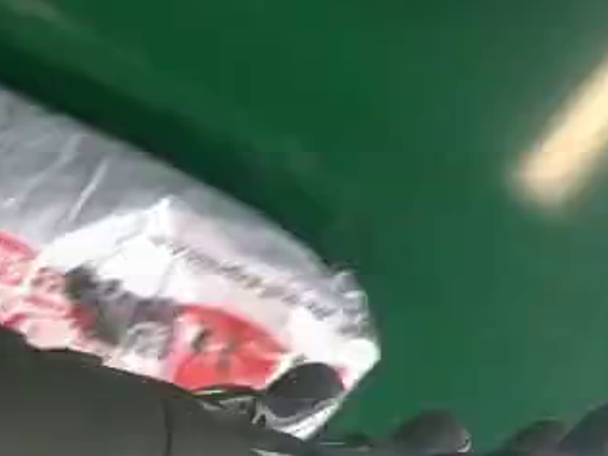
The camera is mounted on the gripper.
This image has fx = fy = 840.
Q: Compute the depth of the point at (587, 124) in camera coordinates. (Unit: inches) Roughly is fine.
A: 9
Q: Compute the depth of the point at (607, 12) in camera coordinates. (Unit: inches) Roughly is fine.
A: 8
Q: Compute the depth of the point at (607, 335) in camera coordinates. (Unit: inches) Roughly is fine.
A: 12
Q: Compute the depth of the point at (551, 258) in camera coordinates. (Unit: inches) Roughly is fine.
A: 10
Q: Compute the depth of the point at (474, 68) in camera coordinates. (Unit: inches) Roughly is fine.
A: 8
Q: Compute the depth of the point at (458, 135) in camera coordinates. (Unit: inches) Roughly is fine.
A: 9
Q: need distance the point at (458, 135) to the point at (607, 12)
(Unit: inches) Roughly is fine.
A: 2
